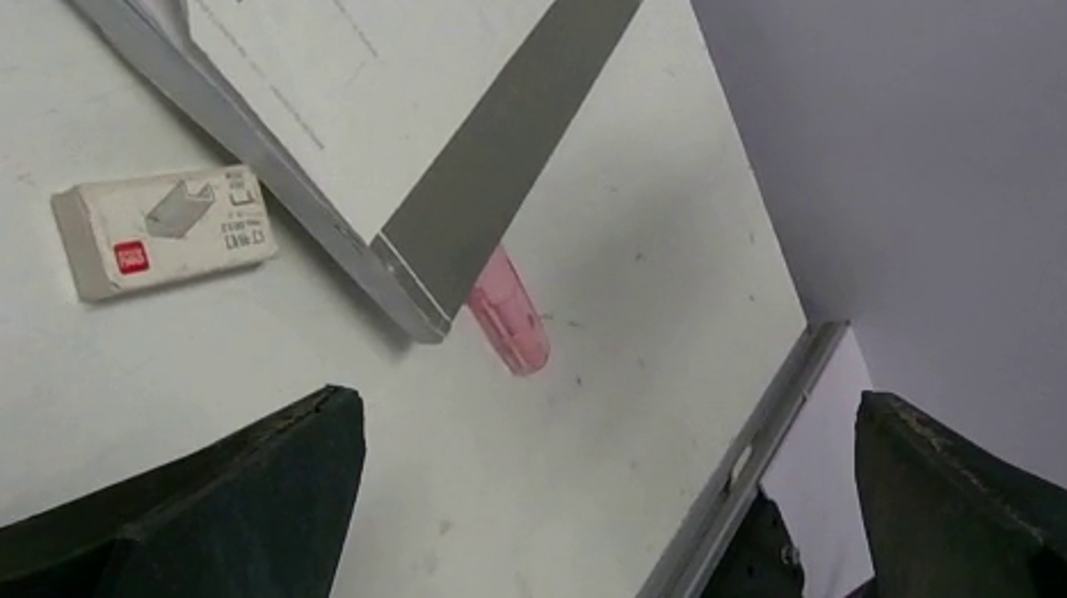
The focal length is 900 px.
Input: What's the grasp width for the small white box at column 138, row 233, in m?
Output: Approximately 0.029 metres.
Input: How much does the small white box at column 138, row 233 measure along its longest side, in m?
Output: Looks like 0.054 metres.
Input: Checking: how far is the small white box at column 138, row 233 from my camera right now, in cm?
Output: Depth: 24.4 centimetres.
